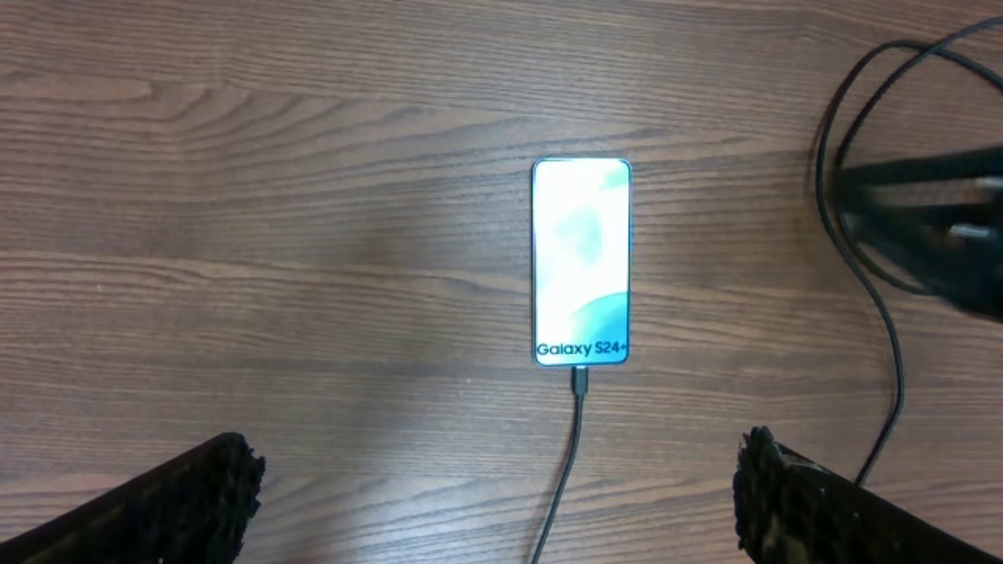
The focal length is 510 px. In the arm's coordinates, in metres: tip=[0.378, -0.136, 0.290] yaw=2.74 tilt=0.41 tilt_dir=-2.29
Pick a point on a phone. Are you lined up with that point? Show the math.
Phone: pixel (580, 185)
Where the gripper would land: (448, 299)
Offset right in the image ≈ 0.098 m
Offset up in the image ≈ 0.087 m
Image right, in the arm's axes = (cos(yaw), sin(yaw)) = (cos(2.74), sin(2.74)) = (-0.920, 0.391)
Image up, in the arm's axes = (-sin(yaw), cos(yaw)) = (-0.391, -0.920)
Move = offset right · image right + offset up · image up = 0.098 · (-0.920, 0.391) + 0.087 · (-0.391, -0.920) = (-0.124, -0.042) m
New position = tip + move = (0.378, -0.136) + (-0.124, -0.042) = (0.254, -0.178) m
Distance to move = √((-0.124)² + (-0.042)²) = 0.131 m
Lined up (within 0.02 m)? 0.131 ≥ 0.02, so no
